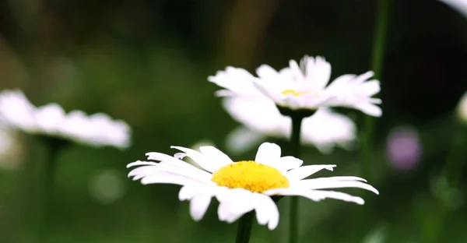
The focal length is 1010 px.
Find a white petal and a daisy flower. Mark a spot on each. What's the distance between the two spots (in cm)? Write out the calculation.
White petal: pixel (317, 195), depth ≈ 20.1 cm
Daisy flower: pixel (241, 182), depth ≈ 21.1 cm
Gap in the image plane ≈ 1.5 cm
Depth gap = 21.1 - 20.1 = 1.0 cm
Straight-line distance = sqrt(gap in the image plane^2 + depth gap^2) = sqrt(1.5^2 + 1.0^2) = 1.8 cm
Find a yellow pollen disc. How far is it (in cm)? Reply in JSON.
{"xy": [250, 177], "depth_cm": 21.3}
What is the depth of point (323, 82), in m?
0.301
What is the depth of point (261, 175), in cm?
21.6
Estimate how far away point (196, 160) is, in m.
0.234
